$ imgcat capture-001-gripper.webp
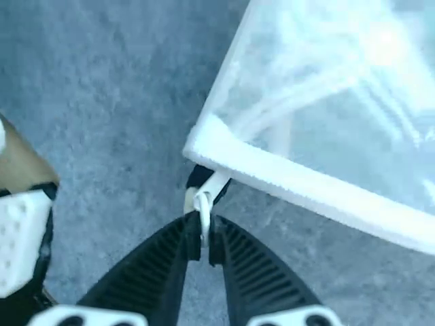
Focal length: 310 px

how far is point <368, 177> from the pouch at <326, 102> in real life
Approx. 4.8 centimetres

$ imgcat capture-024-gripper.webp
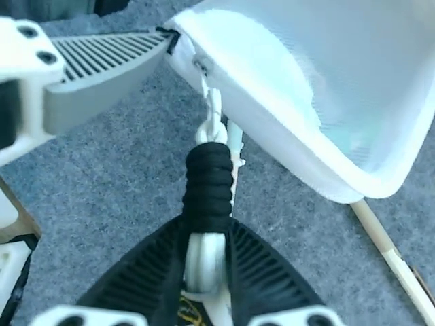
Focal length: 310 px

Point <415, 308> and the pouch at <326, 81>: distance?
Approx. 17.9 centimetres

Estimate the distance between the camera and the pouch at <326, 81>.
Approx. 22.9 centimetres

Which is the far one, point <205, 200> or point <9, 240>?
Point <9, 240>

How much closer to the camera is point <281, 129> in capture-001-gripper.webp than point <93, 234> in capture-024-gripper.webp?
4.6 centimetres

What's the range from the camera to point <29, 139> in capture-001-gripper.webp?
Approx. 18.0 centimetres

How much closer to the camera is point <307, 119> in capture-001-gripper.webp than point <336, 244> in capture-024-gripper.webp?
5.6 centimetres

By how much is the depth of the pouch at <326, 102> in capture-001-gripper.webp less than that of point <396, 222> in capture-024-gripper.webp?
6.1 centimetres

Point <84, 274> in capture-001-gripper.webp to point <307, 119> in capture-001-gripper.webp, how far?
Approx. 15.8 centimetres

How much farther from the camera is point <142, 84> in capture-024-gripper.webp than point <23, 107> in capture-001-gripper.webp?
5.6 centimetres

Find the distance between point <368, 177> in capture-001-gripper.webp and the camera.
Approx. 17.0 centimetres

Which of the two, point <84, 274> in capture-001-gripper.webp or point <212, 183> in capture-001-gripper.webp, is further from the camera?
Point <84, 274> in capture-001-gripper.webp

